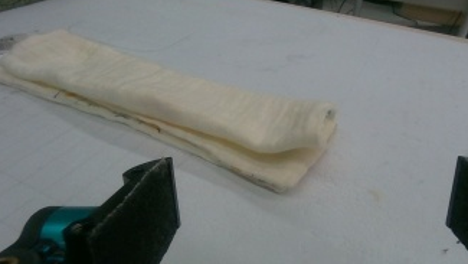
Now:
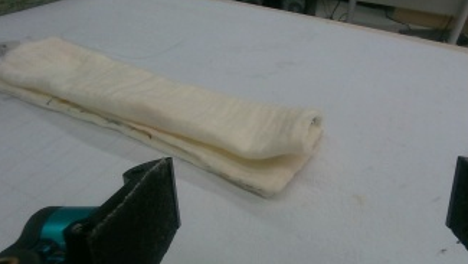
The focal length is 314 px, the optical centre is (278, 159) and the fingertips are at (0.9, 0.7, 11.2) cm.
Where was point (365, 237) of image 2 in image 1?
[382, 234]
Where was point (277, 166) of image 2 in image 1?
[290, 160]
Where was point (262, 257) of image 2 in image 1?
[276, 254]
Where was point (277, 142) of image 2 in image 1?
[291, 135]
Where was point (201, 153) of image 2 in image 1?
[212, 147]
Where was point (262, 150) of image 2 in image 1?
[275, 144]
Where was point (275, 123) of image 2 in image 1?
[288, 116]
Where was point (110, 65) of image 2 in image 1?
[117, 58]
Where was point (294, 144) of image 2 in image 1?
[309, 138]
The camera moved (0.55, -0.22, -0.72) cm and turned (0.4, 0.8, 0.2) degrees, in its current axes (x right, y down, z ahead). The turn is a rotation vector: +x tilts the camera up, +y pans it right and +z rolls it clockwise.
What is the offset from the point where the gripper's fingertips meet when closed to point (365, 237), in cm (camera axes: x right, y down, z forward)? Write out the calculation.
Match in image 1: (382, 234)
Lens distortion: small
Without the rotation = (382, 234) rotated by (-0.4, -0.8, -0.2) degrees = (378, 236)
Shift in x = 378 − 365 = 13 px
Pixels from centre = 378 − 278 = 100 px
Depth = (focal length × move right − pixels from centre × move ahead) ÷ shift = (314 × 0.55 − 100 × (-0.72)) ÷ 13 = (172.7 − (-72)) ÷ 13 = 244.7 ÷ 13 = 18.8 cm
Right of the camera = (x − centre x) × depth ÷ focal length = (365 − 278) × 18.8 ÷ 314 = 5.2 cm
Down from the camera = (y − centre y) × depth ÷ focal length = (237 − 159) × 18.8 ÷ 314 = 4.7 cm
From the fingertips = (right, down, depth) − fingertips = (5.2, 4.7, 18.8) − (0.9, 0.7, 11.2) = (4.3, 4.0, 7.6) cm
Between the fingers? no
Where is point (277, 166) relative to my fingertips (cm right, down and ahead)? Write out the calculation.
Match in image 1: (290, 160)
Lens distortion: small
Without the rotation = (290, 160) rotated by (-0.4, -0.8, -0.2) degrees = (286, 162)
Shift in x = 286 − 277 = 9 px, too small to triangulate
Depth by eye ≈ 21.4 cm
Right of the camera = (x − centre x) × depth ÷ focal length = (277 − 278) × 21.4 ÷ 314 = -0.1 cm
Down from the camera = (y − centre y) × depth ÷ focal length = (166 − 159) × 21.4 ÷ 314 = 0.5 cm
From the fingertips = (right, down, depth) − fingertips = (-0.1, 0.5, 21.4) − (0.9, 0.7, 11.2) = (-1.0, -0.2, 10.2) cm
Between the fingers? no
